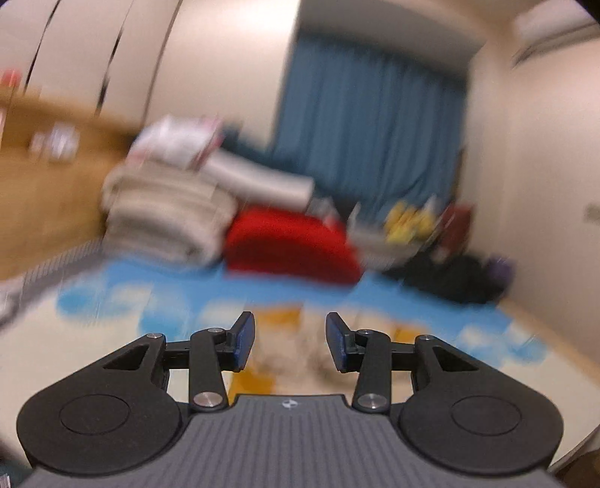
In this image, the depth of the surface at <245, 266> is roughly 1.084 m.
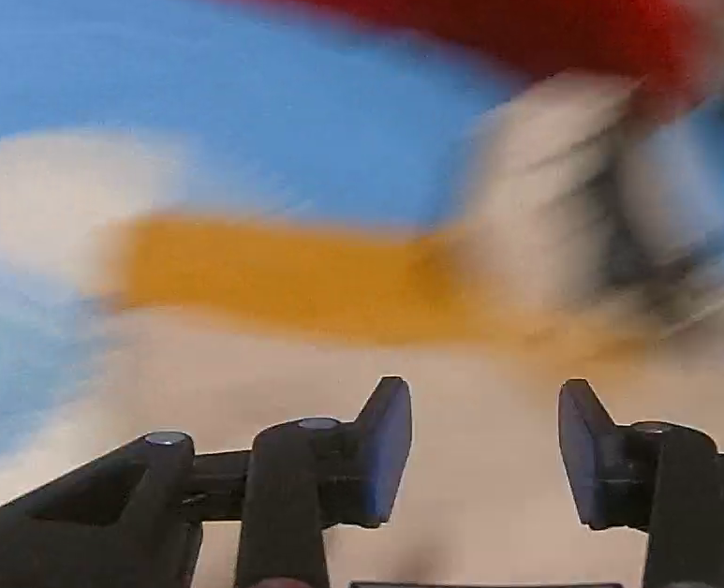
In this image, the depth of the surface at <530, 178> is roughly 0.436 m.
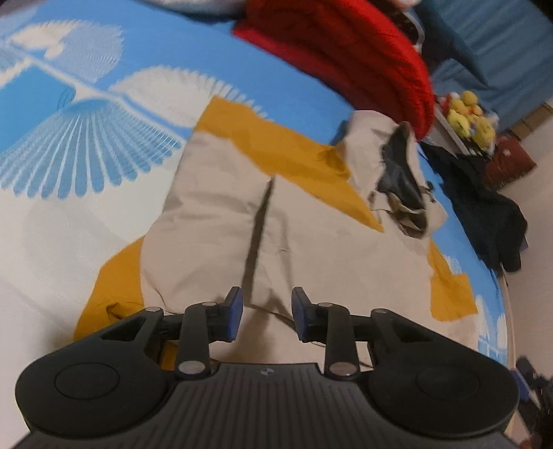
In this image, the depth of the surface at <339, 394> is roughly 0.049 m.
